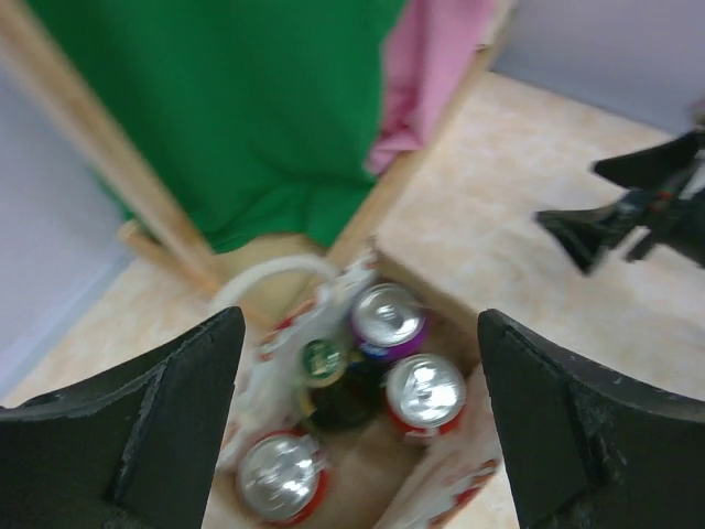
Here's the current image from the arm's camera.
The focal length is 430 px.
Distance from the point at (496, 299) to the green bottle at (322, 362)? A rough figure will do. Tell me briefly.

It comes to 0.27 m.

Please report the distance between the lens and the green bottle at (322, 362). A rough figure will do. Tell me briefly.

0.26 m, roughly.

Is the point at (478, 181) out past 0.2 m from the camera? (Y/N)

Y

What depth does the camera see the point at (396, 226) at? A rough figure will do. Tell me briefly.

I'd say 0.52 m.

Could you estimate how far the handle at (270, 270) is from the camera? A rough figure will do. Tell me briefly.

Maybe 0.23 m.

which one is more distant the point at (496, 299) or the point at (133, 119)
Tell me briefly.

That's the point at (496, 299).

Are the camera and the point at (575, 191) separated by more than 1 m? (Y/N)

N

